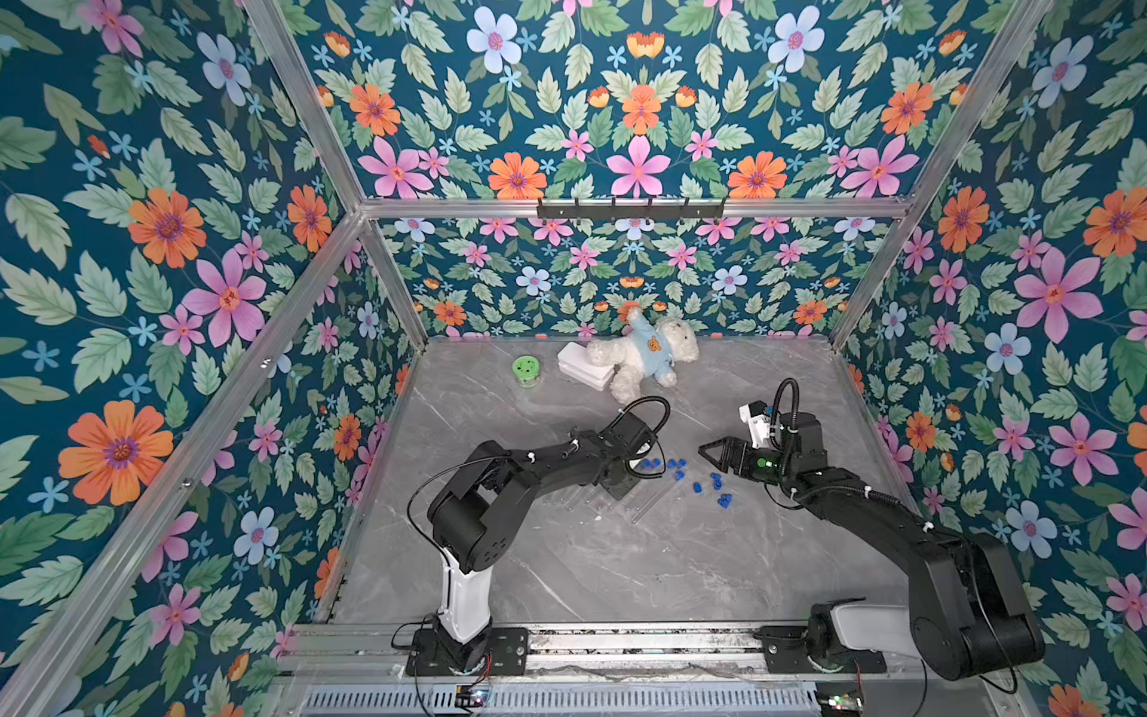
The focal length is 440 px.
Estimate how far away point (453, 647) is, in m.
0.632
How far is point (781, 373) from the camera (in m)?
1.157
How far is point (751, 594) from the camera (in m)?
0.818
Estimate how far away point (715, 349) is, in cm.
121.5
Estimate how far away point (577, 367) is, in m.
1.107
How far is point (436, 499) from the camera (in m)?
0.524
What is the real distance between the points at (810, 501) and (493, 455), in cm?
47.2
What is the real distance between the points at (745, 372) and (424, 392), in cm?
83.7
